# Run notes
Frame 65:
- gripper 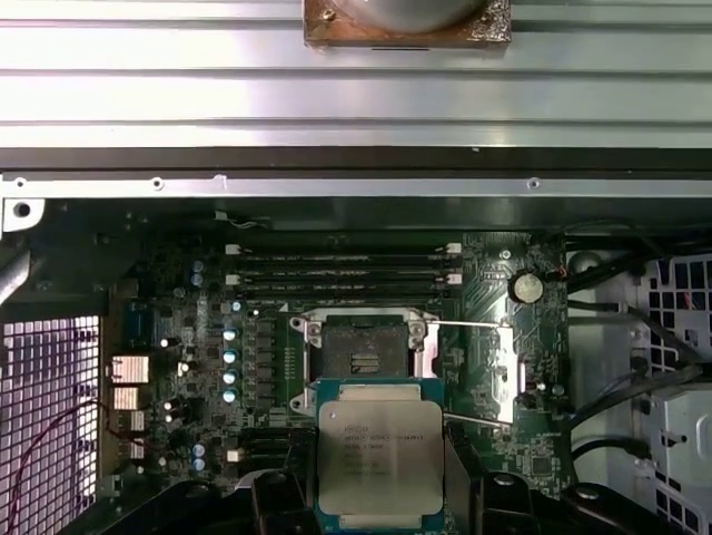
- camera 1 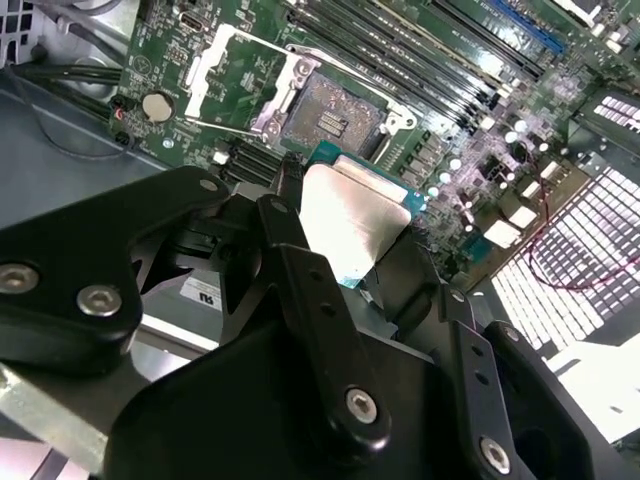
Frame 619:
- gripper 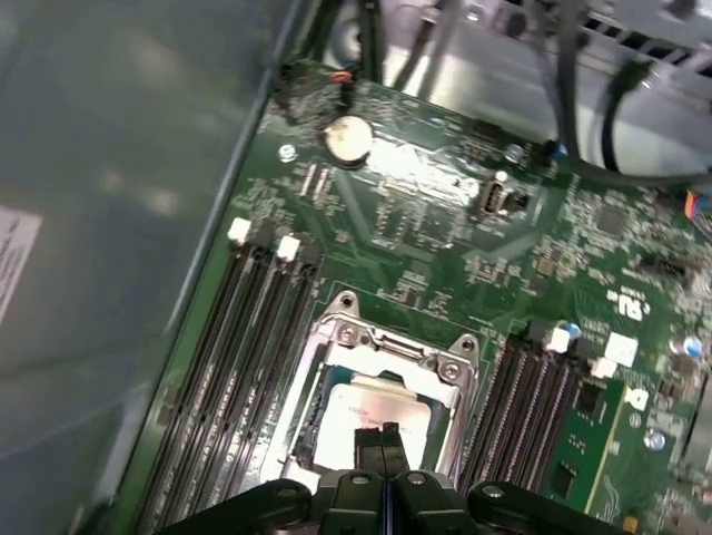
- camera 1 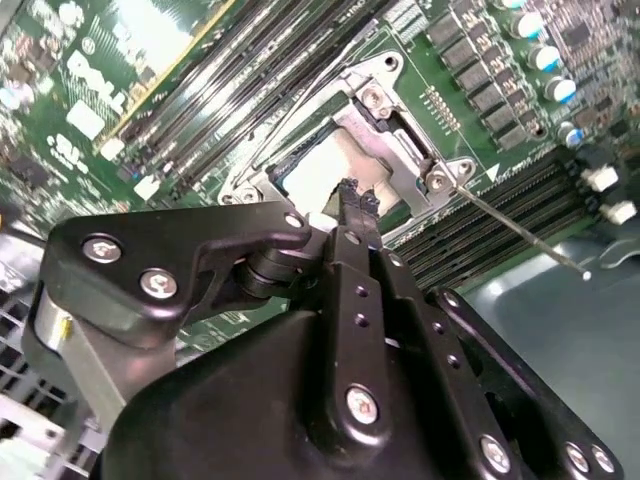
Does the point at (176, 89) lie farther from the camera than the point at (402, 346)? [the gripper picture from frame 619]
No
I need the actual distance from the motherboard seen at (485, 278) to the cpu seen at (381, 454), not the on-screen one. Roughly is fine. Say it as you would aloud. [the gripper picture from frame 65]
Nineteen centimetres
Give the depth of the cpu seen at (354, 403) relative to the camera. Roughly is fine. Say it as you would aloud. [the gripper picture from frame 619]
Eighteen centimetres
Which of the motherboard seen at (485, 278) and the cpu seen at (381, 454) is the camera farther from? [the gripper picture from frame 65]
The motherboard
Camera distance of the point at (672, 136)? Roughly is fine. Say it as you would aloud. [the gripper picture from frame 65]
Thirty-three centimetres
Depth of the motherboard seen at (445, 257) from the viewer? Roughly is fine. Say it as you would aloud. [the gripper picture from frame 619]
Nineteen centimetres
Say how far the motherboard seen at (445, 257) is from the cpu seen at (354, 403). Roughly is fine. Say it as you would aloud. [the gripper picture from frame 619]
Seven centimetres
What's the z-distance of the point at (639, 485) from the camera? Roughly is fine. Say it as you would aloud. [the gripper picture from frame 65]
Thirty-two centimetres
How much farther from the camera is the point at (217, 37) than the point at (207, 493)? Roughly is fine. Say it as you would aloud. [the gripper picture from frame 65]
Twenty-three centimetres
